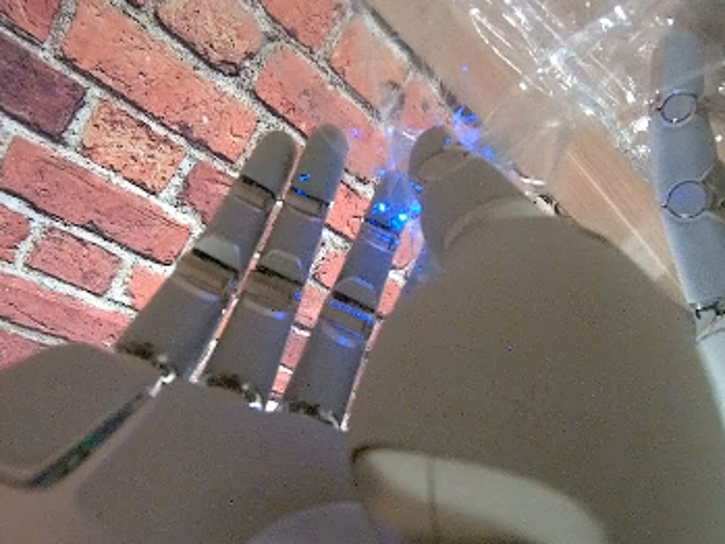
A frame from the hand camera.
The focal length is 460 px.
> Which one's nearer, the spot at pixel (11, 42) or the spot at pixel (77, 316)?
spot at pixel (11, 42)
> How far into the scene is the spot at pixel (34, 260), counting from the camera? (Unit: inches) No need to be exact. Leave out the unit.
19
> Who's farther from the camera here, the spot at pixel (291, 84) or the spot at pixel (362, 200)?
spot at pixel (362, 200)
